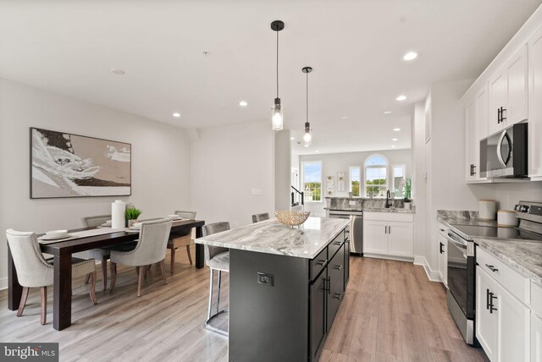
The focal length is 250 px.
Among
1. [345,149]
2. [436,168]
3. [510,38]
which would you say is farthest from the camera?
[345,149]

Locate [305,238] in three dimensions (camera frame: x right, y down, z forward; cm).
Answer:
(27, 45, 195)

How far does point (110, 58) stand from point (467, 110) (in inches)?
162

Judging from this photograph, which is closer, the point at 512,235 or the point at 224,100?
the point at 512,235

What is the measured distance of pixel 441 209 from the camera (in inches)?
128

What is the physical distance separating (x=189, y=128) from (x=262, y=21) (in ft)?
14.3

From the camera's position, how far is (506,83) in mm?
2098

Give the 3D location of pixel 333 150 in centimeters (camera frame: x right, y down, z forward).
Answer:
(238, -118, 964)

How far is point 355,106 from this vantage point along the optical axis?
14.1ft

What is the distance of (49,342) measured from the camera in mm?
2066

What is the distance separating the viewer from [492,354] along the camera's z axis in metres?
1.65

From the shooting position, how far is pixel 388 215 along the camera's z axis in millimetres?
4406

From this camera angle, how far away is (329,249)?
2070 mm

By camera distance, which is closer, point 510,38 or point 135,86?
point 510,38

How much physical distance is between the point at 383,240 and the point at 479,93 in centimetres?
270

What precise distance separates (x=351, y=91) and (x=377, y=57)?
1.00m

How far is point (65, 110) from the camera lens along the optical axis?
3.78 m

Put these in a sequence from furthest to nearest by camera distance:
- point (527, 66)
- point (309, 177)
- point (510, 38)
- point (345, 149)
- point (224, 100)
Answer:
point (309, 177)
point (345, 149)
point (224, 100)
point (510, 38)
point (527, 66)

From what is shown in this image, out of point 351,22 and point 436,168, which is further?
point 436,168

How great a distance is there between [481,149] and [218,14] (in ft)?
9.27

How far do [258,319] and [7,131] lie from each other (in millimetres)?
3911

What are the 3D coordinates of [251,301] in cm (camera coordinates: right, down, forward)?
(-13, 84, 174)

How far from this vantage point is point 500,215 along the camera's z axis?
8.34 ft
